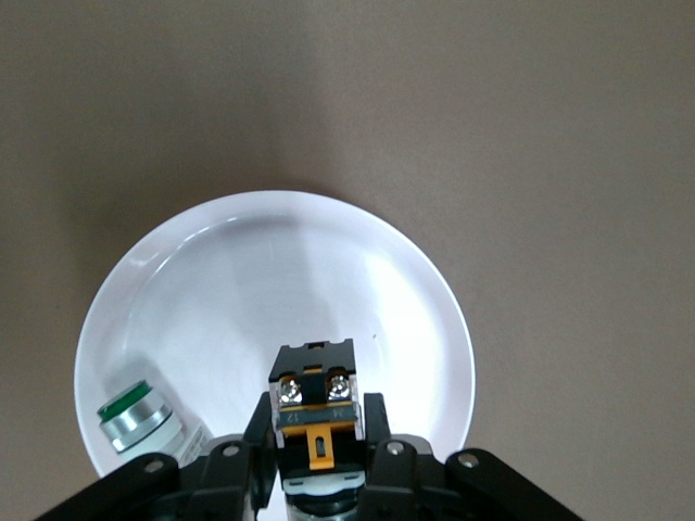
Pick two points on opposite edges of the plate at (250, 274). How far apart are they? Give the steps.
Physical size ≈ 17.4 cm
Edges: (80, 337), (464, 320)
Size in pixels = √((464 − 80)² + (337 − 320)²) = 384 px
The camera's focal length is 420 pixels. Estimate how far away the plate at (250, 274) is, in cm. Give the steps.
Depth = focal length × physical size ÷ size in pixels = 420 × 17.4 ÷ 384 = 19.0 cm
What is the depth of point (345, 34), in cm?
19.4
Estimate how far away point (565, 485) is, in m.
0.231
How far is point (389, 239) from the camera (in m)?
0.194
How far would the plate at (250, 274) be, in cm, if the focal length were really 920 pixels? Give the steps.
Depth = focal length × physical size ÷ size in pixels = 920 × 17.4 ÷ 384 = 41.7 cm
